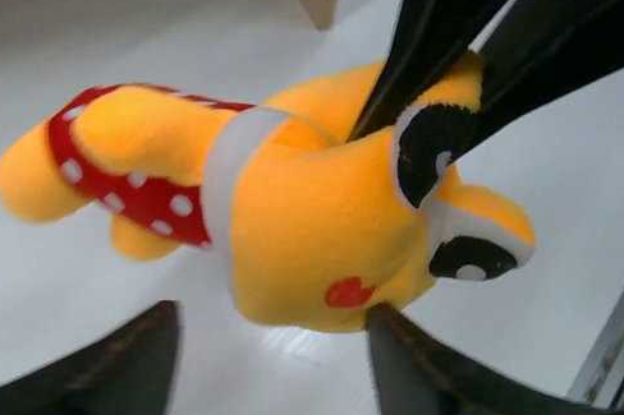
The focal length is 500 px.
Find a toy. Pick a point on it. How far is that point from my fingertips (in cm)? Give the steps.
Where the fingertips would meet: at (272, 309), depth ~ 14.9 cm
Toy: at (324, 227), depth ~ 12.3 cm
Forward = object depth - fingertip depth = 12.3 - 14.9 = -2.6 cm
Right of the fingertips ~ 1.4 cm
Down from the fingertips ~ -2.3 cm
Total distance = sqrt(forward**2 + right**2 + down**2) = sqrt((-2.6)**2 + 1.4**2 + (-2.3)**2) = 3.7 cm
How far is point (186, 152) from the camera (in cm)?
14.9
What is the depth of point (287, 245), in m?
0.126
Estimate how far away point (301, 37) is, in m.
0.487
